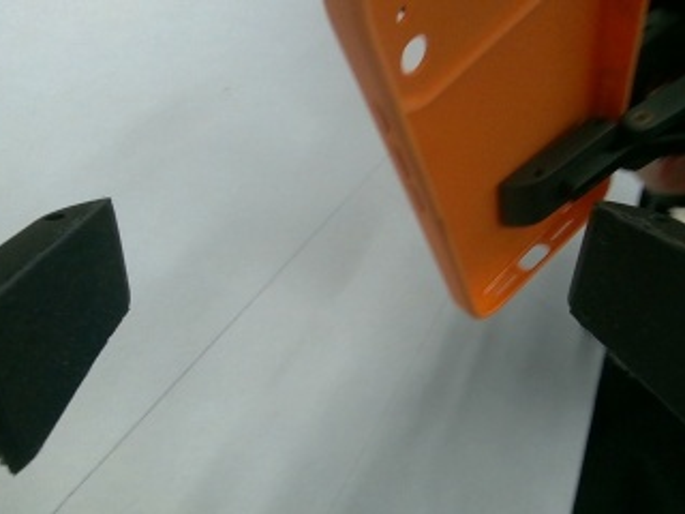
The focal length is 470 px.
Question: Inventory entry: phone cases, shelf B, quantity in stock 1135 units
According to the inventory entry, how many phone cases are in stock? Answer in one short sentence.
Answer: There are 1135 units in stock.

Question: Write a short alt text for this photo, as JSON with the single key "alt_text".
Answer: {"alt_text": "An orange phone case held by a dark gripper above a pale surface"}

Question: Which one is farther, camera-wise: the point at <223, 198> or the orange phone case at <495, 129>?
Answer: the point at <223, 198>

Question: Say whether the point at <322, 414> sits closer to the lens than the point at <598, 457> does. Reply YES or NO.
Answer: YES

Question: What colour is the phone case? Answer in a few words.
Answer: Bright orange

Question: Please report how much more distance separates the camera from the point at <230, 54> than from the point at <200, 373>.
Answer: roughly 0.141 meters

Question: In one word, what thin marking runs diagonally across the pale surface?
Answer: Line

